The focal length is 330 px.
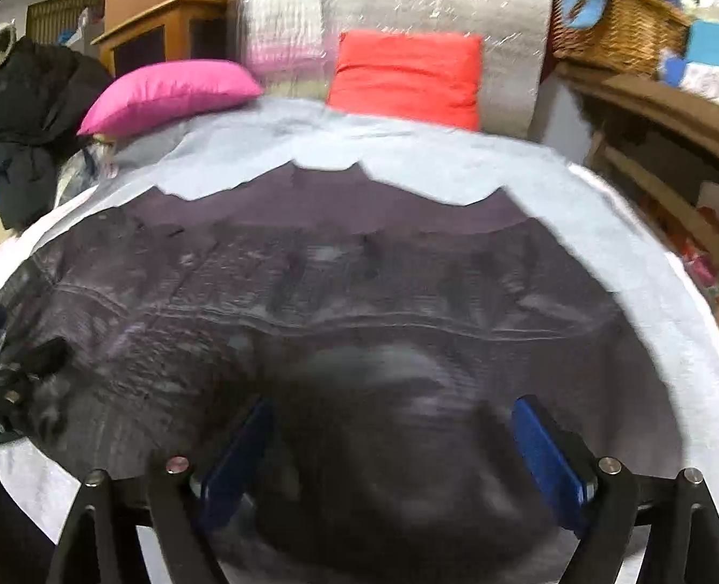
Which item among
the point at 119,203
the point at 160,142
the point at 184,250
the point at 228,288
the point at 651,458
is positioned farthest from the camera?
the point at 160,142

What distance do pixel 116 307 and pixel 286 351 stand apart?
0.122 meters

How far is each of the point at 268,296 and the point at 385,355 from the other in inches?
2.68

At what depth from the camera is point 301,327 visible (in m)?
0.151

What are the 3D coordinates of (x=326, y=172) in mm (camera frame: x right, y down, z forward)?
(-41, -145, 381)

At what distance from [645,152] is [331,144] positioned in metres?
0.900

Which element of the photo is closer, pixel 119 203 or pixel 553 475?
pixel 553 475

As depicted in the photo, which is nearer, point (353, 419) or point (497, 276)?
point (353, 419)

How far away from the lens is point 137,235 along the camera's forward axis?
0.831 feet

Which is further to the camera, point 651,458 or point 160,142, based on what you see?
point 160,142

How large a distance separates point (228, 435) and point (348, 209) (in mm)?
212

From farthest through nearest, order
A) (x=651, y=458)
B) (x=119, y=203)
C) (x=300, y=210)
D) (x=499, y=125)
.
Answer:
(x=499, y=125) > (x=119, y=203) > (x=300, y=210) > (x=651, y=458)

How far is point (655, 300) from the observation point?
24.4 cm

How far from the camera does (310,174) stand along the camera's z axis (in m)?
0.369

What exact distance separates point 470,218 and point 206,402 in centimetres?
23.9

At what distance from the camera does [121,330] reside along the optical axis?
0.147m

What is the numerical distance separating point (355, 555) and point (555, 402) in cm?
10.5

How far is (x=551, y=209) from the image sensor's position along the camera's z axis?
37.1cm

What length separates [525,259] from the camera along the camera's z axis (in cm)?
20.4

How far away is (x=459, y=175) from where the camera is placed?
16.98 inches

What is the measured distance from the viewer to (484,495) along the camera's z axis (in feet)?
0.321

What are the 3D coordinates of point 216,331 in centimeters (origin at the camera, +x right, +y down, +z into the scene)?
(-6.9, 1.8, 14.9)

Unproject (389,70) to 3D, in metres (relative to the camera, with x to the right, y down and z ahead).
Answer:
(0.065, -0.594, 0.738)
